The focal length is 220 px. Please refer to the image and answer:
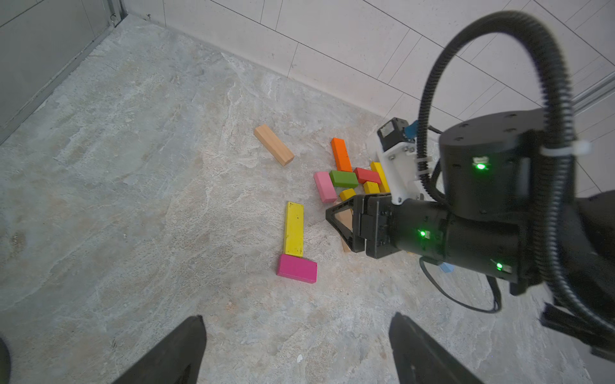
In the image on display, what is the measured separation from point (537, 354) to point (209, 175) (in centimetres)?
70.3

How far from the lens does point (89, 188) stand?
0.273 m

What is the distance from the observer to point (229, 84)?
0.448 meters

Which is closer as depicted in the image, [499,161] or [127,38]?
[499,161]

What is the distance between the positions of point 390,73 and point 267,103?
337 mm

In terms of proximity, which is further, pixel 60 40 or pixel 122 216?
pixel 60 40

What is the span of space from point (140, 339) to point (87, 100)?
33.4 centimetres

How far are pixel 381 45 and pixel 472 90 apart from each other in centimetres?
29.1

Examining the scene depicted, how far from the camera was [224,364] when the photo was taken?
24.3 cm

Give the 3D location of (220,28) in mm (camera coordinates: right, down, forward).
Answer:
(-180, -373, 491)

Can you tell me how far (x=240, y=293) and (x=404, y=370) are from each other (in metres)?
0.236

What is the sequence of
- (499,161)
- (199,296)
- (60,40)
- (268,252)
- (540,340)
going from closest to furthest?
(499,161)
(199,296)
(268,252)
(60,40)
(540,340)

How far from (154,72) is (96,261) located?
0.324 metres

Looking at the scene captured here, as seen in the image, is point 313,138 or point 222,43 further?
point 222,43

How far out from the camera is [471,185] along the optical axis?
14.3cm

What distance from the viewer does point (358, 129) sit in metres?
0.542

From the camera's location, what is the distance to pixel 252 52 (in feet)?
1.732

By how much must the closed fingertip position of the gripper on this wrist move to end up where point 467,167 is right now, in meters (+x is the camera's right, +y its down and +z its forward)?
(0.111, -0.071, 0.045)

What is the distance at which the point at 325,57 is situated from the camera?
0.532 m

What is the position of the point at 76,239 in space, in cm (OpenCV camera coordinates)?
(-25.6, 4.1, 24.5)

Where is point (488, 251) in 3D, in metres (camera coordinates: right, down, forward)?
(0.136, 0.033, 0.153)

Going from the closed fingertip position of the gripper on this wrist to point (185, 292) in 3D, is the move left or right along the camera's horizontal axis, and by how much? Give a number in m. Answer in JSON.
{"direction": "left", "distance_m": 0.138}

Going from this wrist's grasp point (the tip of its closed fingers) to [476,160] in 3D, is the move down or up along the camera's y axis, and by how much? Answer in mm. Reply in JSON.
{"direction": "up", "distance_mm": 75}

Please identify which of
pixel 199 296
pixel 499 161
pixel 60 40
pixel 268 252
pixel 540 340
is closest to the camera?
pixel 499 161

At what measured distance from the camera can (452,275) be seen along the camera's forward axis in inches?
17.13

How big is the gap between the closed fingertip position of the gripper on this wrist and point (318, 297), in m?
0.237

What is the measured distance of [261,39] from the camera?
0.506 m
